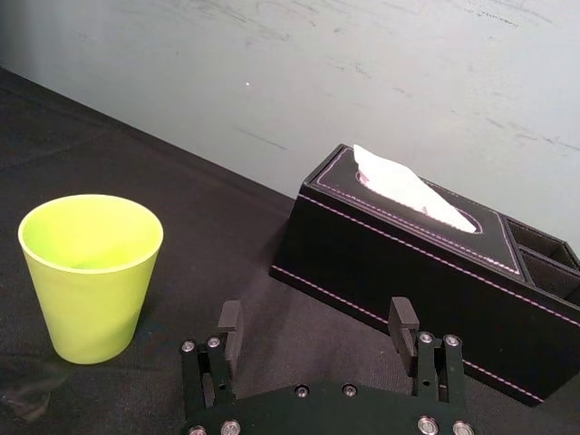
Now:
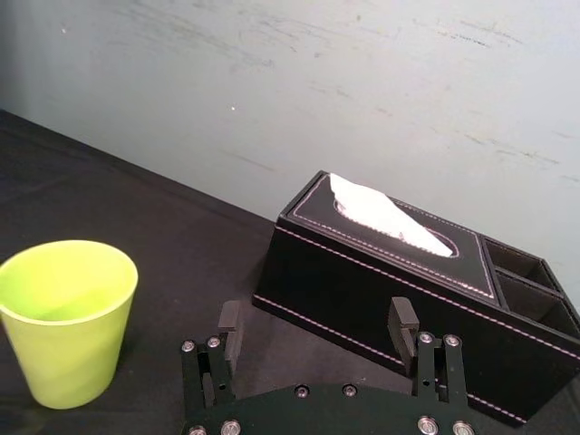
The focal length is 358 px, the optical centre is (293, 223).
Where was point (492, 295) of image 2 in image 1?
[518, 272]
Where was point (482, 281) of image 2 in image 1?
[507, 257]
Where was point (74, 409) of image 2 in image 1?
[95, 364]
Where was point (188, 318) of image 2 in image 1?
[205, 285]
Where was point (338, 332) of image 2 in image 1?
[356, 305]
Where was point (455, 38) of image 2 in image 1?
[481, 15]
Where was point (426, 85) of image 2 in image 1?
[448, 65]
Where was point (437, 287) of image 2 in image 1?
[462, 261]
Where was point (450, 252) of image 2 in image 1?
[474, 228]
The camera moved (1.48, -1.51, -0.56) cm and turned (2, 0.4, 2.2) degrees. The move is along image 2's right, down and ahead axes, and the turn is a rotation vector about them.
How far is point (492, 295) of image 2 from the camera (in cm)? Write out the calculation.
Same point in image 1: (518, 272)
Lens distortion: small
Without the rotation = (518, 272) rotated by (-2, -0.4, -2.2) degrees = (518, 276)
Parallax in x = 518 - 492 = 26 px
Pixels from centre = 518 - 293 = 225 px
Depth = (focal length * move right - pixels from centre * move ahead) / parallax = (358 * 1.48 - 225 * (-0.56)) / 26 = (529.84 - (-126)) / 26 = 655.84 / 26 = 25.2 cm
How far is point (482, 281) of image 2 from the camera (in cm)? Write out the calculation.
Same point in image 1: (507, 257)
Lens distortion: small
Without the rotation = (507, 257) rotated by (-2, -0.4, -2.2) degrees = (506, 261)
Parallax in x = 506 - 482 = 24 px
Pixels from centre = 506 - 293 = 213 px
Depth = (focal length * move right - pixels from centre * move ahead) / parallax = (358 * 1.48 - 213 * (-0.56)) / 24 = (529.84 - (-119.28)) / 24 = 649.12 / 24 = 27.0 cm
